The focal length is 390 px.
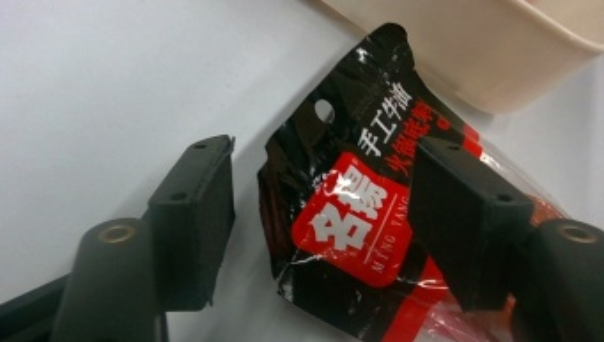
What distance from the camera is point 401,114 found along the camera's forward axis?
0.156 meters

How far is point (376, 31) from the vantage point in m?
0.157

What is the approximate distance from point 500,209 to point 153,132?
10.1 centimetres

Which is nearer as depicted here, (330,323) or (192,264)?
(192,264)

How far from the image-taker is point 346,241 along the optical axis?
111 millimetres

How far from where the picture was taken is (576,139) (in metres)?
0.209

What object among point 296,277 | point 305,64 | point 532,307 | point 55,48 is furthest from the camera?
point 305,64

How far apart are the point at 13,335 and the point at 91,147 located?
0.066m

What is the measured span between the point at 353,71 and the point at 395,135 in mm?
29

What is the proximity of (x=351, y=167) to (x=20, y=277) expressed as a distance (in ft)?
0.319

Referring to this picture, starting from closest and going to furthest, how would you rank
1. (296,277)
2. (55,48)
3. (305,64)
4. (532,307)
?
(532,307), (296,277), (55,48), (305,64)

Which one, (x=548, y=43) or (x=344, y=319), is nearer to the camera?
(x=344, y=319)

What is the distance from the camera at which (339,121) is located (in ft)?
0.441

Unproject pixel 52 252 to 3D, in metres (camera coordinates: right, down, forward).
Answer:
(-0.064, 0.021, 0.096)

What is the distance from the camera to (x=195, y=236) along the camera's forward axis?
0.239 feet

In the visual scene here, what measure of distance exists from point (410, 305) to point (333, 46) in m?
0.117

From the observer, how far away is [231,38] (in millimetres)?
156

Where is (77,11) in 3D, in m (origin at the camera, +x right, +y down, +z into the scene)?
(-0.080, -0.057, 0.137)

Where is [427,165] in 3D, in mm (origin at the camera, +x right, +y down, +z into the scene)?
(31, -1, 95)

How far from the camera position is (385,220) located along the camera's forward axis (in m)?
0.120

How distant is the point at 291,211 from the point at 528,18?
0.349 feet

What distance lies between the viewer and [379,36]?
0.515 feet
